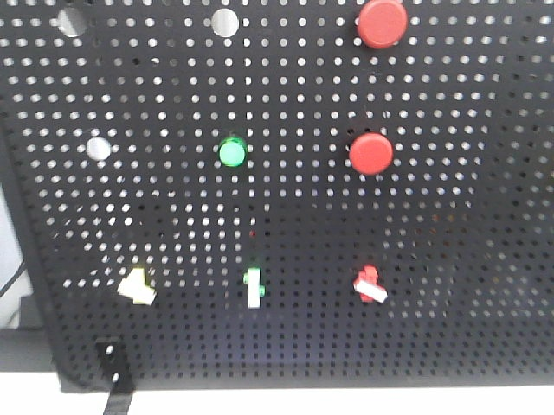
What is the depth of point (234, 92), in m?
0.391
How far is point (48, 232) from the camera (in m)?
0.460
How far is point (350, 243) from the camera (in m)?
0.462
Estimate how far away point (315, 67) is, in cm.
38.3
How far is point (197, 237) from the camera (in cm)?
45.7
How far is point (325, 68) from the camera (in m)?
0.384
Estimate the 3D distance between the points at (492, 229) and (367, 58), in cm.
23.1
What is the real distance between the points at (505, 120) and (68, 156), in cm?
42.0
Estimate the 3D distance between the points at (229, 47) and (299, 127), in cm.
9.4
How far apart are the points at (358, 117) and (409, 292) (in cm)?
21.9
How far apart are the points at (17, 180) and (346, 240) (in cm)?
33.9
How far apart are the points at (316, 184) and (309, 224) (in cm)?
4.5
